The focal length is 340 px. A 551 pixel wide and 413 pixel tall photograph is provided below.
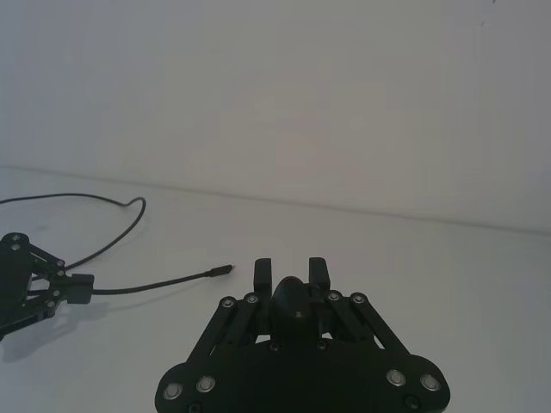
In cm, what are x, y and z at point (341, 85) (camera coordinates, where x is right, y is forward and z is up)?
(10.1, 53.2, 19.1)

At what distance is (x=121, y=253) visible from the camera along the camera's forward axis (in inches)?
18.41

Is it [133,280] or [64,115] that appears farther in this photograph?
[64,115]

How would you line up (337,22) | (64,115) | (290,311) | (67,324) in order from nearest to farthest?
(290,311), (67,324), (337,22), (64,115)

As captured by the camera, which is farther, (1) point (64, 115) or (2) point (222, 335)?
(1) point (64, 115)

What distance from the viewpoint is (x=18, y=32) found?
64.7cm

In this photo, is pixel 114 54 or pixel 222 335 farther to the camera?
pixel 114 54

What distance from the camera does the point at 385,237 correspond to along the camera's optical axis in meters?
0.510

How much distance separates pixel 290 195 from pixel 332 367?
548mm

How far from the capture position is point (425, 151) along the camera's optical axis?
0.540 metres

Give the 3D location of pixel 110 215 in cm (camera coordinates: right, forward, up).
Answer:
(-27.7, 56.1, -1.5)

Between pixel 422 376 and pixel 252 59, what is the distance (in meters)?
0.545

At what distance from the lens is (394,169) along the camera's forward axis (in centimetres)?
56.8

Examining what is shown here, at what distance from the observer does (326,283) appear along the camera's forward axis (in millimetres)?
155

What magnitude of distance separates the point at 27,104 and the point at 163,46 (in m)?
0.367

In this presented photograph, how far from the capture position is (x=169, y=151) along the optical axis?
68.1cm

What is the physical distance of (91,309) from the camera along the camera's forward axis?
37.0 cm

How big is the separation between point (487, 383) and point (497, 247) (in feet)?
0.848

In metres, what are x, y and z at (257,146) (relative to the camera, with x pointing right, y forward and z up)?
(-0.036, 0.625, 0.110)

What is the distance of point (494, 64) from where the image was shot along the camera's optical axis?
0.462m

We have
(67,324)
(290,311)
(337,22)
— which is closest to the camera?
(290,311)

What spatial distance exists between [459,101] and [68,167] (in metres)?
0.792

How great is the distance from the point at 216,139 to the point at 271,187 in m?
0.138
